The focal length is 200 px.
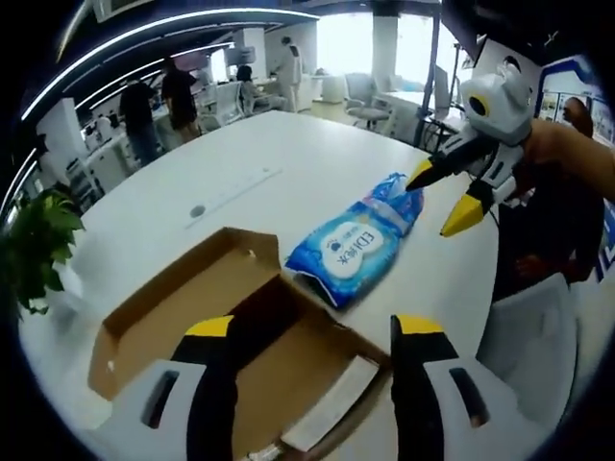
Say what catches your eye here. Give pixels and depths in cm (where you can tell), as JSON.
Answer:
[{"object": "brown cardboard shoe box", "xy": [240, 336]}, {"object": "blue wipes pack", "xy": [343, 252], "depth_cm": 29.2}]

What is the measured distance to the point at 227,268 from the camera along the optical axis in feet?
0.933

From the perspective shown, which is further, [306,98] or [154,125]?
[306,98]

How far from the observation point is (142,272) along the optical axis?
0.965ft

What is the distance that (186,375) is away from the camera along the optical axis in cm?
4.6

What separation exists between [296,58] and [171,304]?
368.3 centimetres

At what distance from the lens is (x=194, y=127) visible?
201.3cm

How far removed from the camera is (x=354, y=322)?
9.93 inches

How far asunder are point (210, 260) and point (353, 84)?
9.184 ft

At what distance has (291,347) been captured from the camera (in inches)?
8.94

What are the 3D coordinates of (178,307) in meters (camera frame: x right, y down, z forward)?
(-0.200, 0.116, 0.231)

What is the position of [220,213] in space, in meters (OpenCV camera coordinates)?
(-0.204, -0.032, 0.406)

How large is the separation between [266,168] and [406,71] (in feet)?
14.834

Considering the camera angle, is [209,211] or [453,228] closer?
[453,228]

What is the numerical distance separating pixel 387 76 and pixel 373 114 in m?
1.495

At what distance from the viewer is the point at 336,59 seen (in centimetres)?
351.3

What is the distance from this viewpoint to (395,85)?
279.0cm
